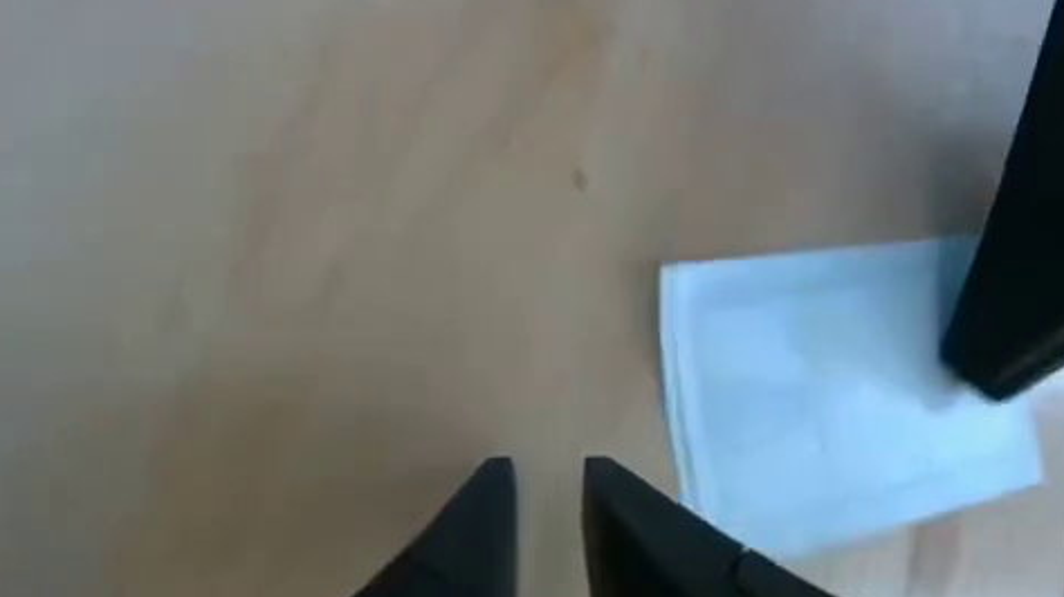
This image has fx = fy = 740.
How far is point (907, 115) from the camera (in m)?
0.150
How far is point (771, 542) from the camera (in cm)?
12.9
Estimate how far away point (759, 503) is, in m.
0.129
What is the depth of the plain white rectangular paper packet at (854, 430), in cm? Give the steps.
Actual span ≈ 5.4 cm
Endpoints: (837, 250), (864, 536)
Span in pixels = √((864 - 837)² + (536 - 250)²) = 287 px
Depth = focal length · actual span / span in pixels = 740 · 5.4 / 287 = 13.9 cm
